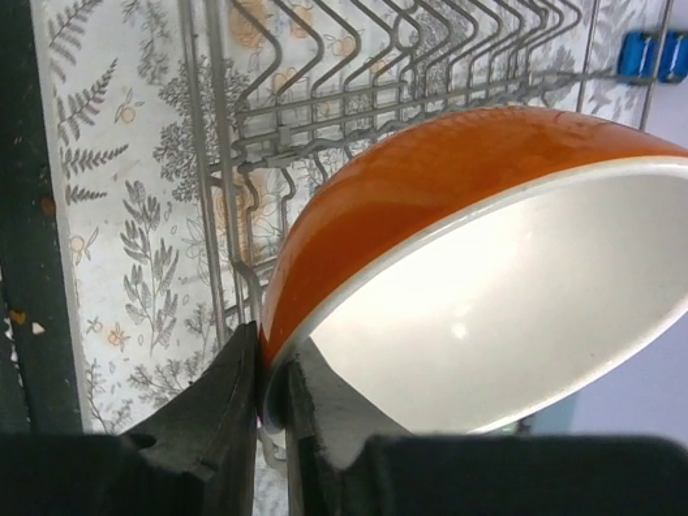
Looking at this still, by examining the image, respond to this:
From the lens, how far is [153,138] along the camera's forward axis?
298 mm

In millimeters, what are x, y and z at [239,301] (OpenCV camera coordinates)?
(-72, 30, 376)

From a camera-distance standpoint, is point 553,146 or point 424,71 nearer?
point 553,146

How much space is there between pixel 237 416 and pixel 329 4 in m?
0.33

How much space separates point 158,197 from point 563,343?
22.3 cm

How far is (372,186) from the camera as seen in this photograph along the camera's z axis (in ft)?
0.38

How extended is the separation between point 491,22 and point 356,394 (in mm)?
458

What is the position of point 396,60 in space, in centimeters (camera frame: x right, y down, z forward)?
(3.6, -14.1, 41.0)

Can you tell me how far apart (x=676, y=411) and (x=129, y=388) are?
742mm

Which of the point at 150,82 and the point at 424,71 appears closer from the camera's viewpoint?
the point at 150,82

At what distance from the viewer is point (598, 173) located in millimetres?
104

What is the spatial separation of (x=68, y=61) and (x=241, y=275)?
0.17 meters

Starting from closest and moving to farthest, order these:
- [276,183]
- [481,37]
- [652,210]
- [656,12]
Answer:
[652,210], [276,183], [481,37], [656,12]

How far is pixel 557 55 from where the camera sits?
22.33 inches

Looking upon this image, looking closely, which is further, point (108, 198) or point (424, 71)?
point (424, 71)

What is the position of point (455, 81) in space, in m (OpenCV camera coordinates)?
(0.088, -0.142, 0.469)

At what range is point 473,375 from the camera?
0.19m

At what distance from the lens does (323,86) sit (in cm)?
37.3

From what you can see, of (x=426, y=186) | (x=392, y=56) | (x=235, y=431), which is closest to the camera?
(x=235, y=431)

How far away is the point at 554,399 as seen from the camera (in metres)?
0.19

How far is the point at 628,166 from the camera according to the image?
0.11 m

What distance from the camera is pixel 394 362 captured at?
0.18 metres

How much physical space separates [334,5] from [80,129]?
181mm
